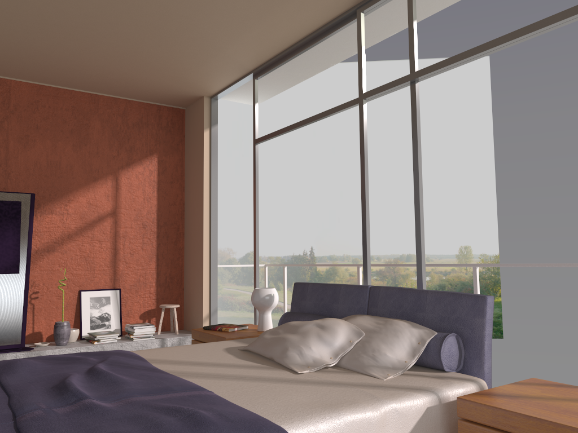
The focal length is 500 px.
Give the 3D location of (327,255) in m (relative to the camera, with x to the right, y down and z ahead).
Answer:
(1.75, 1.75, 22.68)

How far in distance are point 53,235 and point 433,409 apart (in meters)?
4.82

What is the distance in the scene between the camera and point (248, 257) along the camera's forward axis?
905 inches

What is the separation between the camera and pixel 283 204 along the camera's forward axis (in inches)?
908

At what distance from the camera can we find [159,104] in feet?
21.1

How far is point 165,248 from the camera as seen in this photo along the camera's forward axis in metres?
6.31

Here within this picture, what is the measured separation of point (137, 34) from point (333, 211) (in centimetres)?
1872

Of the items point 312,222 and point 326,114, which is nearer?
point 326,114

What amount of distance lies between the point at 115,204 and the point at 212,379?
4137mm

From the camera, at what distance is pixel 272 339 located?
2.87m

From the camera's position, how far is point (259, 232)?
23043 millimetres

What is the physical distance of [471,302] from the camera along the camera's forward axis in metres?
2.55

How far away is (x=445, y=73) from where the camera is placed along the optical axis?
2294 centimetres

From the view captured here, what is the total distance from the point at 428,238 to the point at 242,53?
742 inches

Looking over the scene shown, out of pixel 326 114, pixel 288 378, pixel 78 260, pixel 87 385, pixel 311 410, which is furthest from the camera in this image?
pixel 78 260

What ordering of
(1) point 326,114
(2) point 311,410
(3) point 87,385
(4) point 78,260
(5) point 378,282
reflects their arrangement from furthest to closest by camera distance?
(5) point 378,282, (4) point 78,260, (1) point 326,114, (3) point 87,385, (2) point 311,410

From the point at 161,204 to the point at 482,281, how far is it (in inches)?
743

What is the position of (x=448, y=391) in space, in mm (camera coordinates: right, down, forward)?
(686, 754, 2154)

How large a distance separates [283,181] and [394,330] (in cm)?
2069

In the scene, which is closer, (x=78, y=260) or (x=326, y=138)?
(x=78, y=260)

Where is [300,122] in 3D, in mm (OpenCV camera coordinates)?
(108, -881, 4662)

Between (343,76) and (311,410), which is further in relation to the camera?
(343,76)

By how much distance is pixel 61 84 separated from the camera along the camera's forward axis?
5711mm
